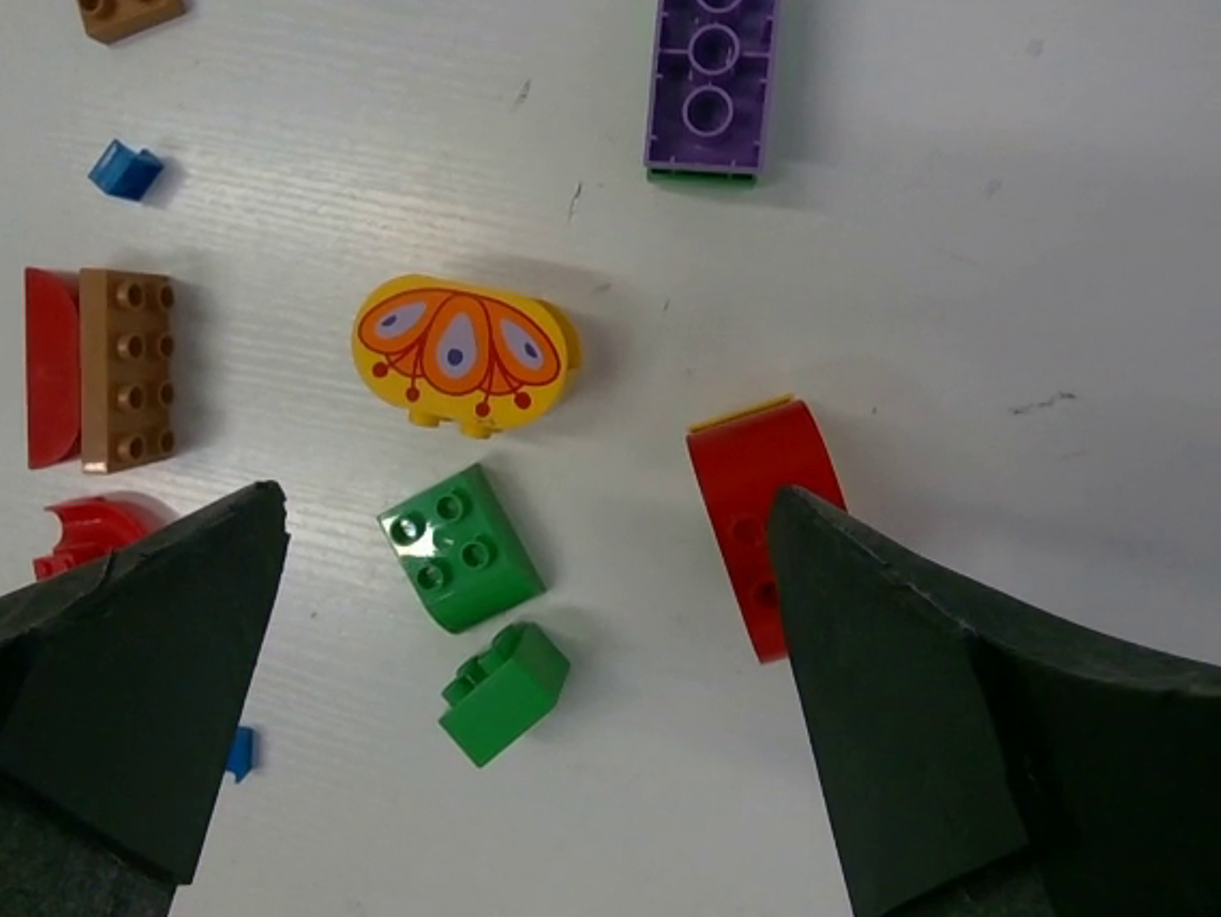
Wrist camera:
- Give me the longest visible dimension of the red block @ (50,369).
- 6.0 cm
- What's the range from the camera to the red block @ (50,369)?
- 25.9 cm
